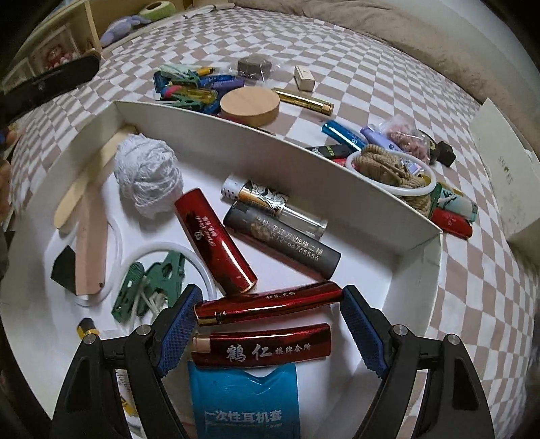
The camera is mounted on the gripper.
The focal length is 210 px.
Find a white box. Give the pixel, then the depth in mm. x=419, y=280, 104 millimetres
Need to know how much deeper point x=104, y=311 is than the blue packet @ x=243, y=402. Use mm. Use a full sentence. Measured from the camera, point x=104, y=311 sits behind the blue packet @ x=243, y=402 by 23 millimetres.
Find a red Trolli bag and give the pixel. This photo doesn't show any red Trolli bag.
